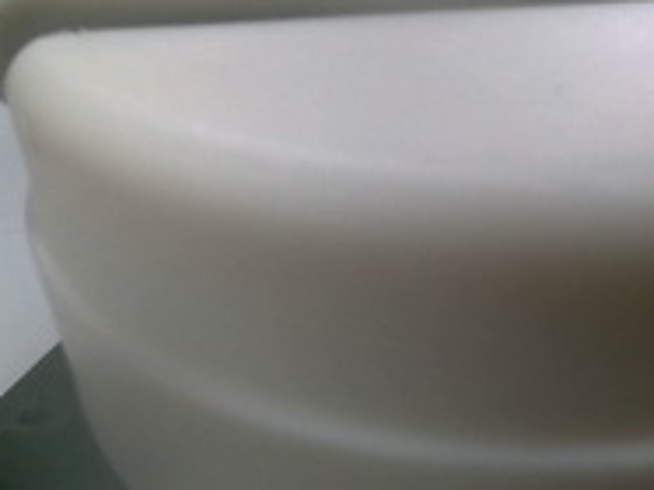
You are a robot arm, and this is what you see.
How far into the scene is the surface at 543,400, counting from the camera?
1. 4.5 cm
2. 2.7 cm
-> 1. 4.5 cm
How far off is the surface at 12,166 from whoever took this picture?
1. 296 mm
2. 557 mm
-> 1. 296 mm
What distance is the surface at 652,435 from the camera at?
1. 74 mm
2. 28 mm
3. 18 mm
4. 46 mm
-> 4. 46 mm
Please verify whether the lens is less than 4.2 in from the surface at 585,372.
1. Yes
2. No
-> 1. Yes
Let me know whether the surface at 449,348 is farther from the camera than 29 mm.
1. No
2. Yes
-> 2. Yes
